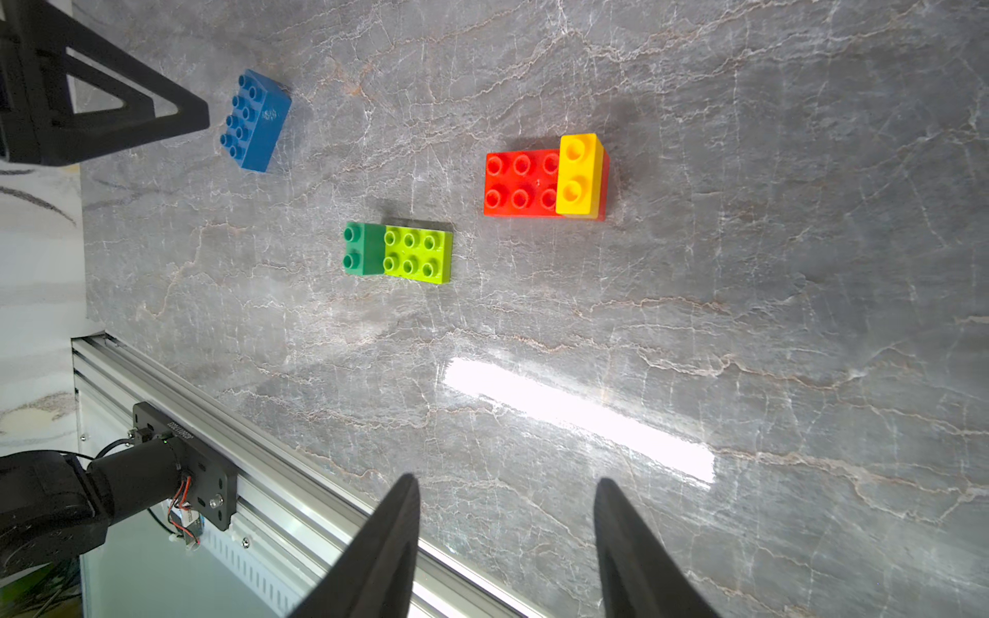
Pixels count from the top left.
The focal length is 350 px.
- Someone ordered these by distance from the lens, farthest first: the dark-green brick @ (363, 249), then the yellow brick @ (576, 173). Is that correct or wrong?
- Correct.
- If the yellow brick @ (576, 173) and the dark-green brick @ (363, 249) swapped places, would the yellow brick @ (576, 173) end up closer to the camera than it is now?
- No.
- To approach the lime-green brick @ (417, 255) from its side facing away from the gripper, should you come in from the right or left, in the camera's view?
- Left.
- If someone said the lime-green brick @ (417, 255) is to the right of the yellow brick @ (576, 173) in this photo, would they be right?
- No.
